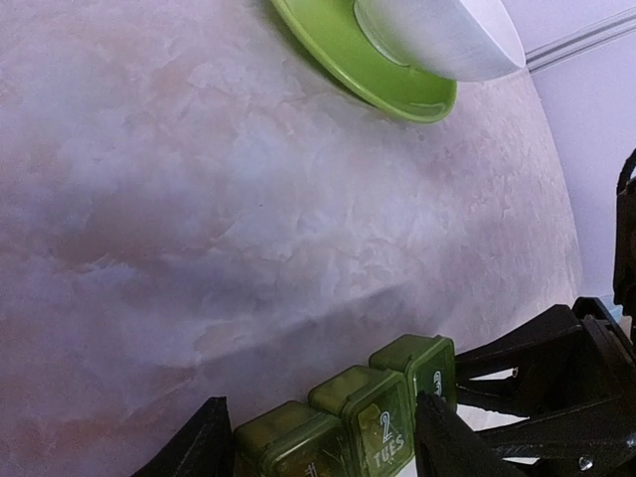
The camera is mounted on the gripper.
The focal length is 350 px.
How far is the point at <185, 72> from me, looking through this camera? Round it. 0.11 m
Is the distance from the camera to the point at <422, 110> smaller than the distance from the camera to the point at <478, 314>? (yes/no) Yes
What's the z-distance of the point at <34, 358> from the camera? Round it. 0.07 m
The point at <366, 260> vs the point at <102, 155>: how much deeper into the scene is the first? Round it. 0.06 m
